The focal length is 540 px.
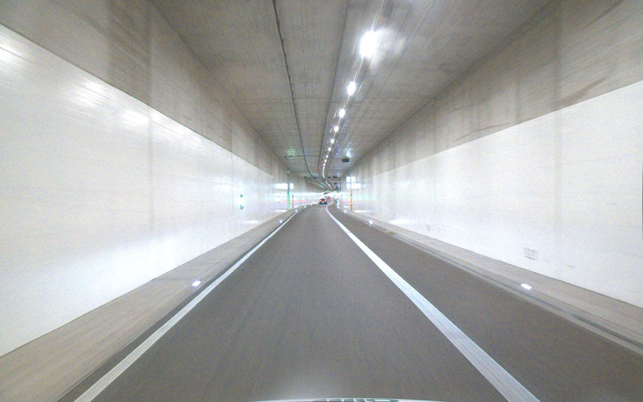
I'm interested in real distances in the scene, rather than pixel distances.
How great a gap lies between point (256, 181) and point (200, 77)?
13936 mm

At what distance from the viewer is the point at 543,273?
33.9ft

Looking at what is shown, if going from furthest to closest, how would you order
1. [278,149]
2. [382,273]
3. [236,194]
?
[278,149] > [236,194] > [382,273]

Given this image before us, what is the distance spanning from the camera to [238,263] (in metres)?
12.4

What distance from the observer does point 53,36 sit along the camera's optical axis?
617 cm

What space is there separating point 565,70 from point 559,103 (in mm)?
577

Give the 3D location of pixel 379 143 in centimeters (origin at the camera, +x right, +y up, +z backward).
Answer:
(355, 352, -3651)

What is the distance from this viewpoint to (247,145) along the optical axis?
24.9 meters

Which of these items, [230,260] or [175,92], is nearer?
[175,92]

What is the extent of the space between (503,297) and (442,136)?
11241mm

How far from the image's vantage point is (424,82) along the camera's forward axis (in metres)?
17.5

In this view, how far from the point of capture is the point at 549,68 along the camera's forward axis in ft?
34.1

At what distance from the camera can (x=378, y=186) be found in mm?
37166

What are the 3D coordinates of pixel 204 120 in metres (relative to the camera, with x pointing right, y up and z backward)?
(-3.32, 2.01, -14.71)

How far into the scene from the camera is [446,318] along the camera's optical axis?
6.86 m

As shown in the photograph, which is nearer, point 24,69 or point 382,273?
point 24,69

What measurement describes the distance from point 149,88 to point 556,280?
8085 millimetres

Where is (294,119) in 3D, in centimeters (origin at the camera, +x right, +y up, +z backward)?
(-150, 350, -2528)

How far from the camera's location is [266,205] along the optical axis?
3495 cm

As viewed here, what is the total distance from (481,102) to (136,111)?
932 centimetres

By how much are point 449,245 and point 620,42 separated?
9.80m

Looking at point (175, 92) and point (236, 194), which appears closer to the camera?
point (175, 92)

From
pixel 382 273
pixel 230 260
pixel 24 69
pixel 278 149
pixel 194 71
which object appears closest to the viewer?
pixel 24 69
